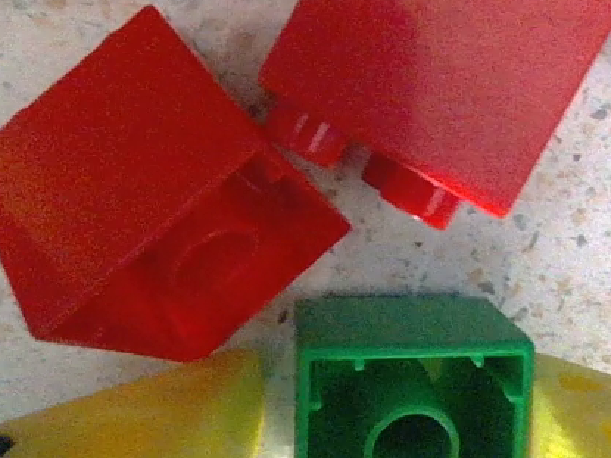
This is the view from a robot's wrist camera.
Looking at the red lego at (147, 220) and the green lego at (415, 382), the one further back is the green lego.
